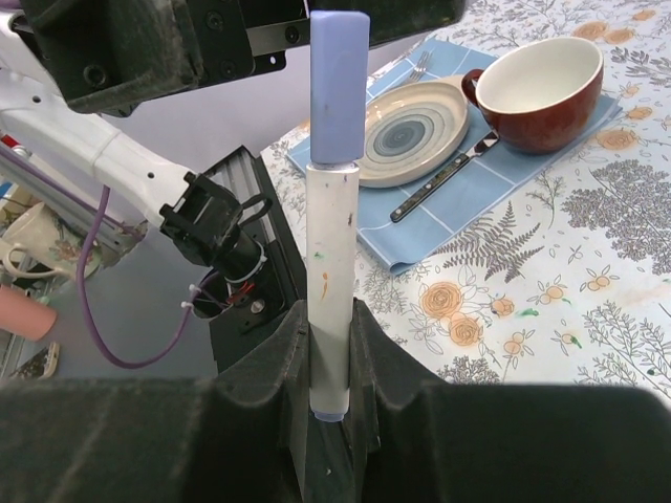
deeper object, the knife at column 431, row 186 vs the spot at pixel column 556, row 331 ... The knife at column 431, row 186.
greater camera distance (the spot at pixel column 246, row 282, the spot at pixel column 621, row 133) ... The spot at pixel column 246, row 282.
the white pen at column 333, row 272/the purple cap at column 338, row 88 closer to camera ... The purple cap.
